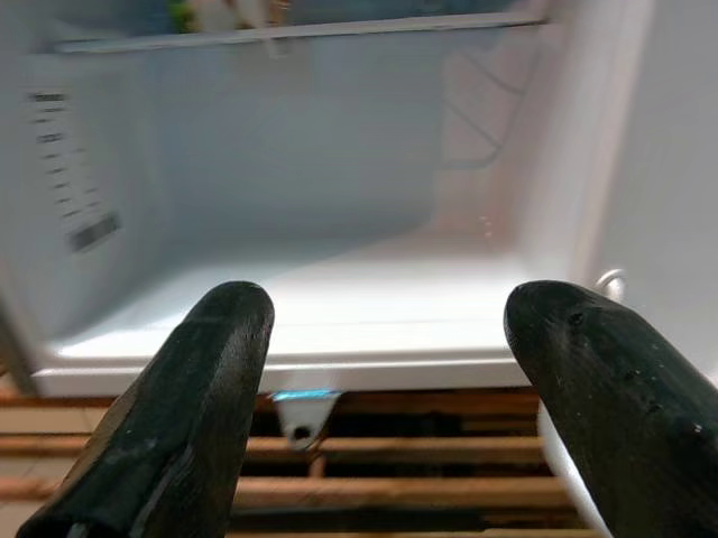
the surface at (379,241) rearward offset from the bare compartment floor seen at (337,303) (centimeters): 7.9
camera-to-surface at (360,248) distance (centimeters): 41.1
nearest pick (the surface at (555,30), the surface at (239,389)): surface at (239,389)
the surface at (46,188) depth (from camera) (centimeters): 30.5
